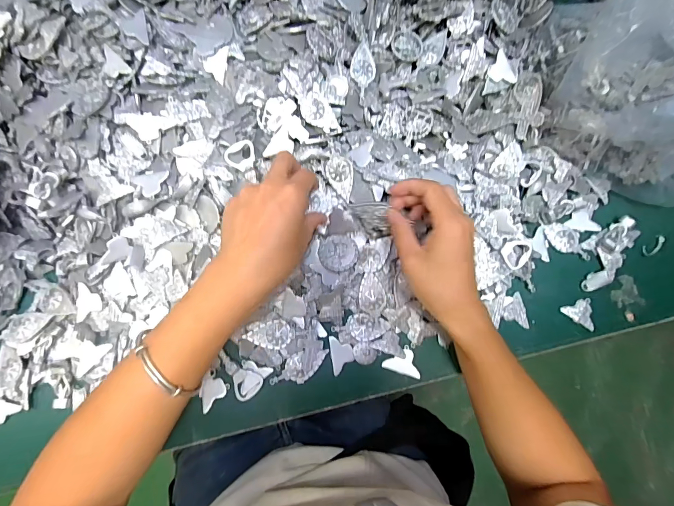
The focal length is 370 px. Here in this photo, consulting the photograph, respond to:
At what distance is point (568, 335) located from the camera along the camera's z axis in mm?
374

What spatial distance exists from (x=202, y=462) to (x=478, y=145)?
18.34 inches

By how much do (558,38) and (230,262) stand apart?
1.336 ft

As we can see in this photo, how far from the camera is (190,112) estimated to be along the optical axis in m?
0.36

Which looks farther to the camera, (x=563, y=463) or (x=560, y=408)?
(x=560, y=408)

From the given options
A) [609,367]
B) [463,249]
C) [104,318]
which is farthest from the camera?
[609,367]

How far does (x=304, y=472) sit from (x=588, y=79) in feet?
1.64

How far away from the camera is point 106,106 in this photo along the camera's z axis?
343 millimetres

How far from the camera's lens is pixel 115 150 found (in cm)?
35.4

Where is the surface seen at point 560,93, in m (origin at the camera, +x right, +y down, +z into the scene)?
(0.230, -0.164, 0.383)

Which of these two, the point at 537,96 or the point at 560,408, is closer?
the point at 537,96

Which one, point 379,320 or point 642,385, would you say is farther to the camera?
point 642,385

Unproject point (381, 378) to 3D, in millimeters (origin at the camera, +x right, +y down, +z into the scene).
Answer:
(43, 122, 362)

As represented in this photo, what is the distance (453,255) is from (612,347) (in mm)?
1085

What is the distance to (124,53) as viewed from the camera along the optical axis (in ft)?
1.20

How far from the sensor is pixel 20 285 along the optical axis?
36.5 cm

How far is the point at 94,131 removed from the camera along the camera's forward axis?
344 millimetres

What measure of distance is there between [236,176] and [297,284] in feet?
0.40

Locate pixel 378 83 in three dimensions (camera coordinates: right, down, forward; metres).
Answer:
(0.045, -0.180, 0.398)

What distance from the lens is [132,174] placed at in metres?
0.35

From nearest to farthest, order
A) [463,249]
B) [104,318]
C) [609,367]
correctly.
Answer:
[463,249]
[104,318]
[609,367]

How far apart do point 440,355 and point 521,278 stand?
11.6cm

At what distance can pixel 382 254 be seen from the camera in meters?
0.36
